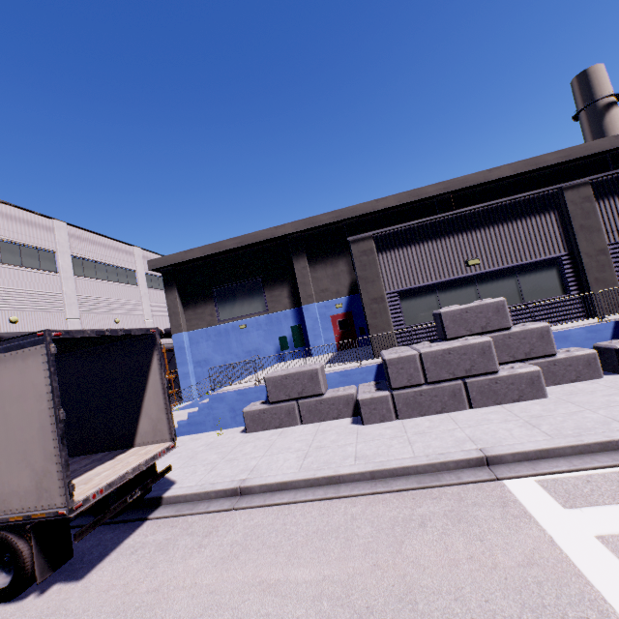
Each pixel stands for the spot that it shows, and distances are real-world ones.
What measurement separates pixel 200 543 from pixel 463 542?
4.25 m

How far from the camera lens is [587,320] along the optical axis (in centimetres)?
1105

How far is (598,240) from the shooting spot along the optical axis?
11.2 metres

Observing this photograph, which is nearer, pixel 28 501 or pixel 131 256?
pixel 28 501

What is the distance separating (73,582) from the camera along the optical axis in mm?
5004

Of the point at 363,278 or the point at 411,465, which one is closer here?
the point at 411,465

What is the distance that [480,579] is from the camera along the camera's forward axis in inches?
140

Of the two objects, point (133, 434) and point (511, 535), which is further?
point (133, 434)

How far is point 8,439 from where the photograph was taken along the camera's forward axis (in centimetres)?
492

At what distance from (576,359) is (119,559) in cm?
1199

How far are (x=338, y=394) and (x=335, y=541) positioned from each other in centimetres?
553

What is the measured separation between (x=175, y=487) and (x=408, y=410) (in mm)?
6272

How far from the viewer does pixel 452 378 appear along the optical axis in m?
8.62

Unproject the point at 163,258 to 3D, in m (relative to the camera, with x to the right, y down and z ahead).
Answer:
(-10.66, -3.72, 22.67)

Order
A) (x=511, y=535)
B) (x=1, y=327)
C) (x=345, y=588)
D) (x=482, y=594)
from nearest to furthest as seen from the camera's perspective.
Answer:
(x=482, y=594)
(x=345, y=588)
(x=511, y=535)
(x=1, y=327)

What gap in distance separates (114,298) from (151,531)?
25639mm

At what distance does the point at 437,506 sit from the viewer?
5055mm

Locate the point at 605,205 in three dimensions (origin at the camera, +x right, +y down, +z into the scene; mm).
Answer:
(10933, -3834, 11414)

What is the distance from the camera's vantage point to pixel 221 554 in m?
4.95

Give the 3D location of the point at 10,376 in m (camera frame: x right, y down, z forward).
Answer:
(-4.80, 1.08, 4.96)

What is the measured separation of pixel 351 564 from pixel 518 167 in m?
22.4

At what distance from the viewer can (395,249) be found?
12.7 m

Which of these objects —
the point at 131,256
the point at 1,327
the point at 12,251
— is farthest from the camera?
the point at 131,256
